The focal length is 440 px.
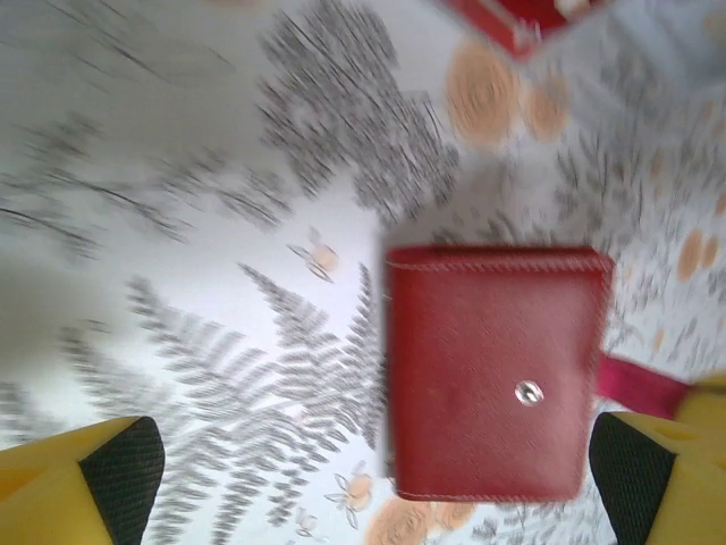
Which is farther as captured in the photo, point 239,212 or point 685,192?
point 685,192

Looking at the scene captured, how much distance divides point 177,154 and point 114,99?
0.060 ft

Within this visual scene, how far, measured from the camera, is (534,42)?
16.7 cm

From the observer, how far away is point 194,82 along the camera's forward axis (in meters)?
0.112

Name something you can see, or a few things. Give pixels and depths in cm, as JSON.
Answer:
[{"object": "small metal snap", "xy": [528, 393], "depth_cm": 16.2}]

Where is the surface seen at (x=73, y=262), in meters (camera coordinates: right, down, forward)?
(-0.071, -0.003, 0.106)

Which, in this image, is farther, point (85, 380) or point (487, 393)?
point (487, 393)

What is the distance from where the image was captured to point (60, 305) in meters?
0.107

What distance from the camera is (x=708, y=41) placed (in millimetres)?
184

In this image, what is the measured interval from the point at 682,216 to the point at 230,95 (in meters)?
0.318

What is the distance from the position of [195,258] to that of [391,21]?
97 mm

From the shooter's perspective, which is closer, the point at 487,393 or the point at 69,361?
the point at 69,361

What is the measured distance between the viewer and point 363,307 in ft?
0.529

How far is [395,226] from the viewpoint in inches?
6.34

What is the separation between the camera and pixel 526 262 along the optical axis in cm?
14.7

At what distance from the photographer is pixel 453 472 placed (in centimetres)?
17.4

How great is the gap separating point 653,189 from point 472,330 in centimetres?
19.7

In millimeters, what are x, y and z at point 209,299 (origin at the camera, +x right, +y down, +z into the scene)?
(-46, 7, 128)
